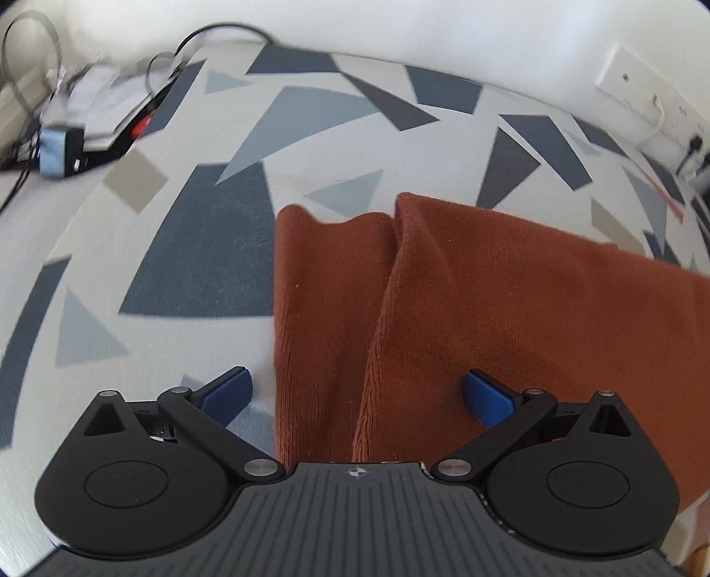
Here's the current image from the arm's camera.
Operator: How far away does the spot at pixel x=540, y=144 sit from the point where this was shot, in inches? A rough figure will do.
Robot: 12 inches.
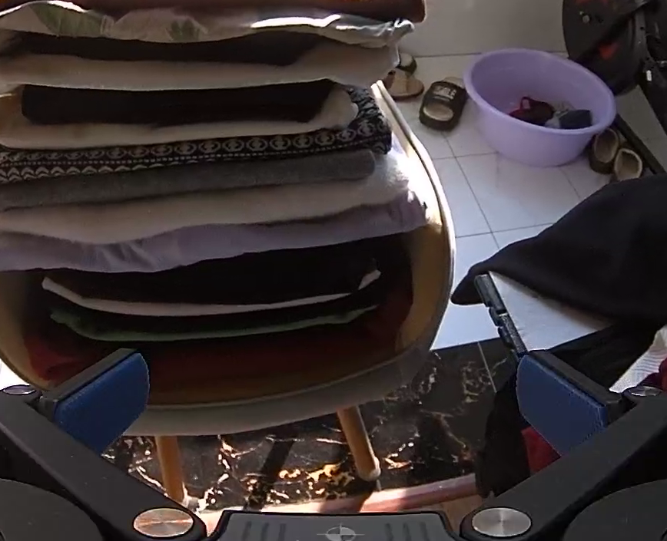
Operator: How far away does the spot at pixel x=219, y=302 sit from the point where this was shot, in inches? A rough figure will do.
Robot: 24 inches.
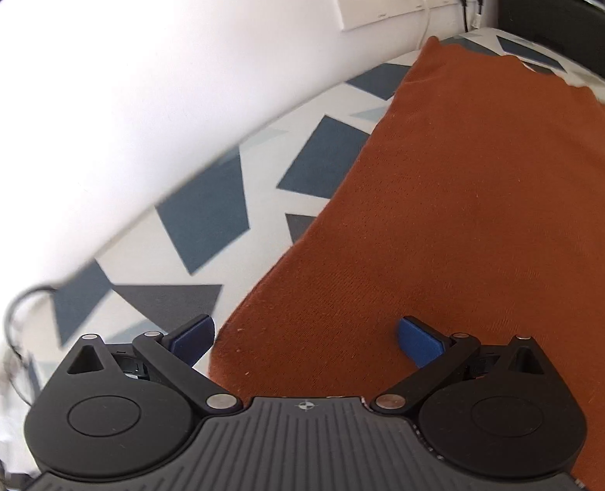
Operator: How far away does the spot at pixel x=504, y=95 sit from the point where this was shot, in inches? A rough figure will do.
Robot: 9 inches.
